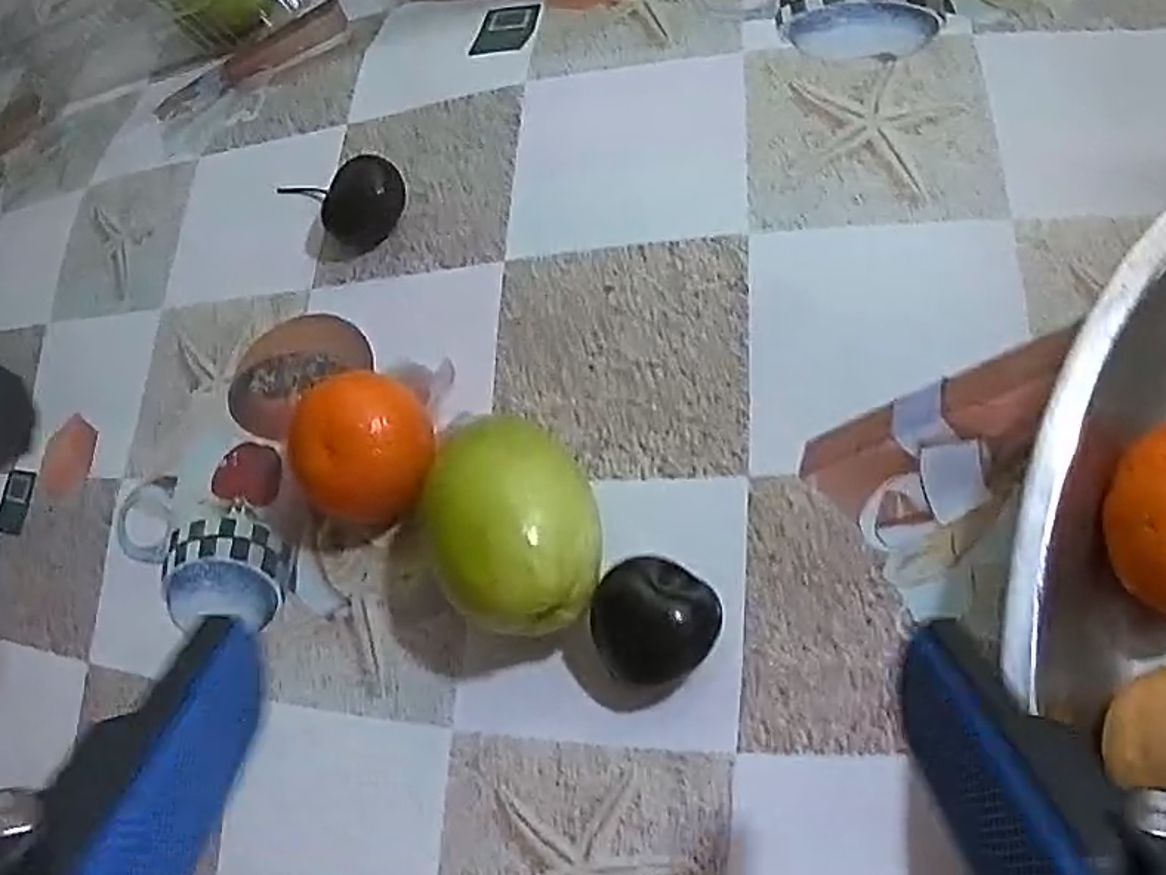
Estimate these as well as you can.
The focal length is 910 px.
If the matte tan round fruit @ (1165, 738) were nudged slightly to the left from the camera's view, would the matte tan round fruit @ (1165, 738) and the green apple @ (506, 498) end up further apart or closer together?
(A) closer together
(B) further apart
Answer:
(A) closer together
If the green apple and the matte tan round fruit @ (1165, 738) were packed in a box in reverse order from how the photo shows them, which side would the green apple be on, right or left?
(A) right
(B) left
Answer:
(A) right
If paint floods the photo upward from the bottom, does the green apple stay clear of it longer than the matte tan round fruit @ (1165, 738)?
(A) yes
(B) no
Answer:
(A) yes
